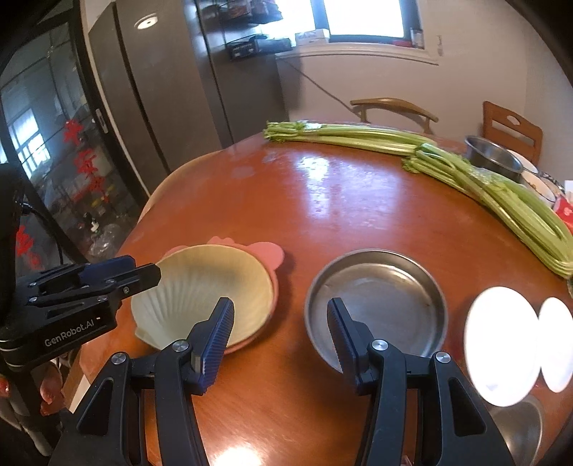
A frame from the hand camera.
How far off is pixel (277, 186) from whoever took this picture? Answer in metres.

0.369 m

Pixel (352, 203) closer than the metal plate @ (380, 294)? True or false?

False

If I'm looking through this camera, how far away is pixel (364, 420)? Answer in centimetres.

12.9 cm

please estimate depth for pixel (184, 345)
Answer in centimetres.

7.4 cm

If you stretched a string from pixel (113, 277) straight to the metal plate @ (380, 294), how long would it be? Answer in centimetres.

23.4 cm

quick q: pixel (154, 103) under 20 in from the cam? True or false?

False

